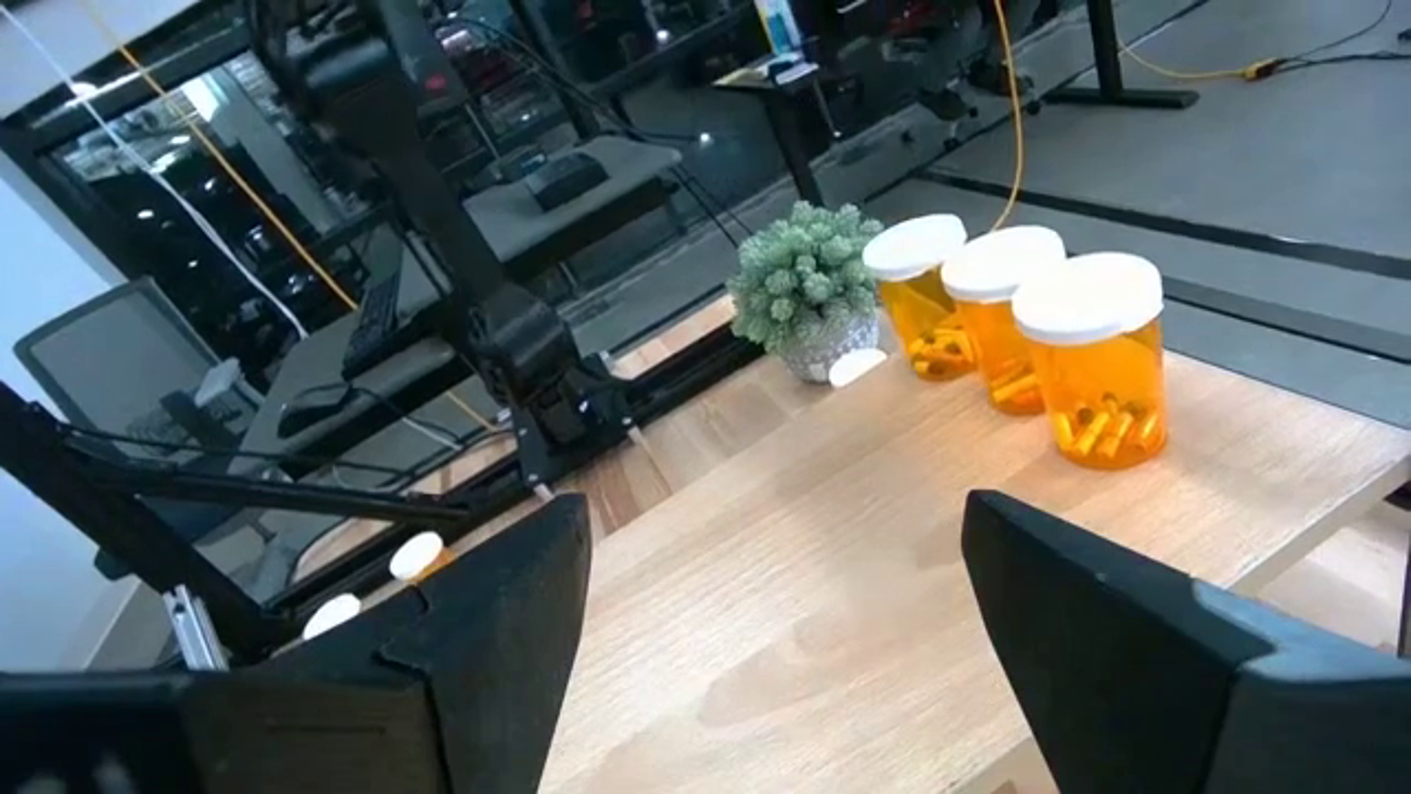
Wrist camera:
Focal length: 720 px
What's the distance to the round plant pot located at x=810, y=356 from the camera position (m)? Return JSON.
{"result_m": 0.614}

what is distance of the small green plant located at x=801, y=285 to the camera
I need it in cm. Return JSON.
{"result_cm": 59.4}

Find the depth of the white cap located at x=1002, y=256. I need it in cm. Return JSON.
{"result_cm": 28.1}

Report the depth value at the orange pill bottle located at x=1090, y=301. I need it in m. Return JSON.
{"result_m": 0.233}

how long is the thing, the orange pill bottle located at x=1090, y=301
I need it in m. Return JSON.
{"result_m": 0.076}

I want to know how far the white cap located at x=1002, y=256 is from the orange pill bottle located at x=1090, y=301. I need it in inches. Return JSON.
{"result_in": 2.1}

